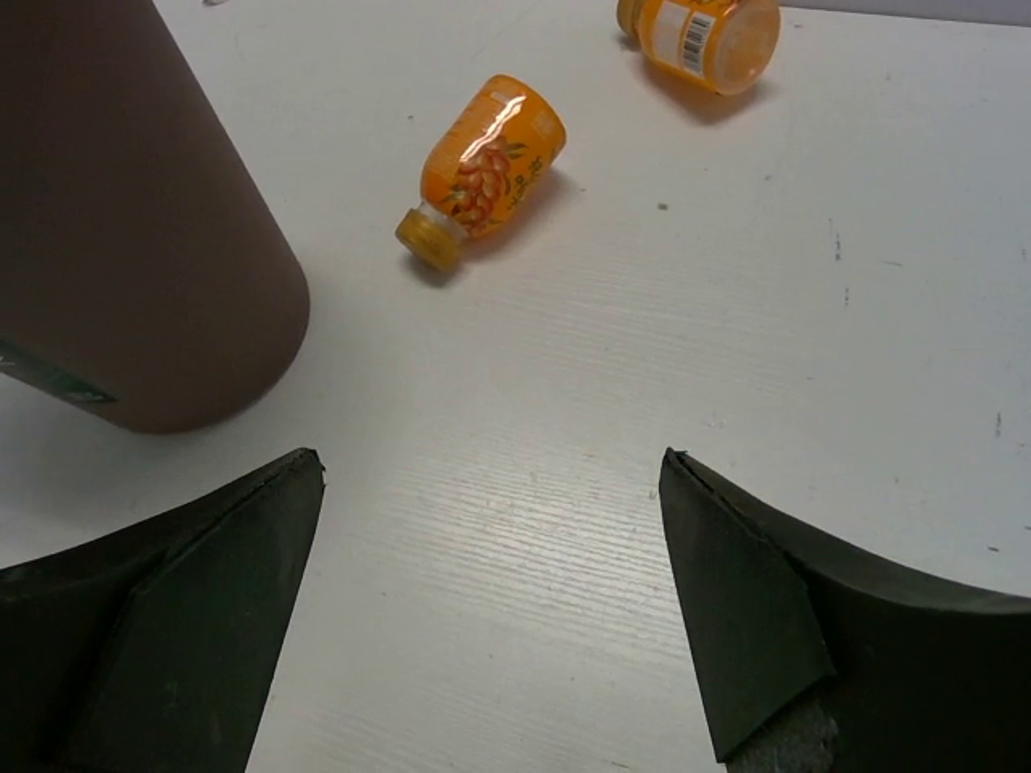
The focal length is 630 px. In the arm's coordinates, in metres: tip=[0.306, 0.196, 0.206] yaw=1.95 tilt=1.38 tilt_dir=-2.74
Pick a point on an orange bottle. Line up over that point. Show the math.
Orange bottle: at (503, 144)
Spot straight below the gripper: (549, 605)
Error right in the picture: about -0.017 m
Error up in the picture: about 0.252 m
Picture right, in the arm's axes = (cos(yaw), sin(yaw)) = (cos(1.95), sin(1.95)) = (-0.370, 0.929)
Picture up, in the arm's axes = (-sin(yaw), cos(yaw)) = (-0.929, -0.370)
Move = error right * picture right + error up * picture up = -0.017 * (-0.370, 0.929) + 0.252 * (-0.929, -0.370) = (-0.228, -0.109) m
New position = tip + move = (0.306, 0.196) + (-0.228, -0.109) = (0.078, 0.087) m
Distance to move = sqrt((-0.228)^2 + (-0.109)^2) = 0.253 m
Lined up before the move (within 0.02 m)? 0.253 >= 0.02, so no
